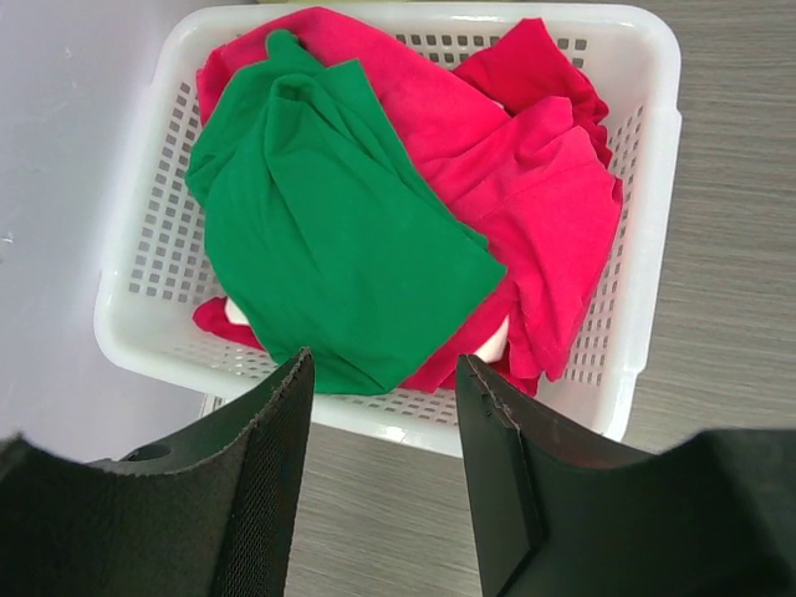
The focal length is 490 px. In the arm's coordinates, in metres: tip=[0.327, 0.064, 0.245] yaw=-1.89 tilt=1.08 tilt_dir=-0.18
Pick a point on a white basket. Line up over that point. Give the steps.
White basket: at (158, 276)
Where the gripper would land: (467, 379)
Offset right in the image: about -0.226 m
Offset up in the image: about 0.077 m
Image right, in the arm's axes = (cos(yaw), sin(yaw)) = (cos(-1.89), sin(-1.89)) = (-0.314, -0.949)
Image up, in the arm's axes = (-sin(yaw), cos(yaw)) = (0.949, -0.314)
Move = offset right * image right + offset up * image up = -0.226 * (-0.314, -0.949) + 0.077 * (0.949, -0.314) = (0.144, 0.190) m
Goal = tip + move = (0.327, 0.064) + (0.144, 0.190) = (0.471, 0.254) m
Distance to move = sqrt(0.144^2 + 0.190^2) = 0.238 m
Already lined up (within 0.02 m)? 0.238 >= 0.02, so no
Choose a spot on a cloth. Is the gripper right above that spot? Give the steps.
Cloth: at (321, 214)
Where the gripper would land: (467, 379)
Offset right in the image: about -0.074 m
Offset up in the image: about 0.097 m
Image right, in the arm's axes = (cos(yaw), sin(yaw)) = (cos(-1.89), sin(-1.89)) = (-0.314, -0.949)
Image up, in the arm's axes = (-sin(yaw), cos(yaw)) = (0.949, -0.314)
Move = offset right * image right + offset up * image up = -0.074 * (-0.314, -0.949) + 0.097 * (0.949, -0.314) = (0.115, 0.040) m
Goal = tip + move = (0.327, 0.064) + (0.115, 0.040) = (0.442, 0.104) m
Distance to move = sqrt(0.115^2 + 0.040^2) = 0.122 m
Lined up (within 0.02 m)? 0.122 >= 0.02, so no
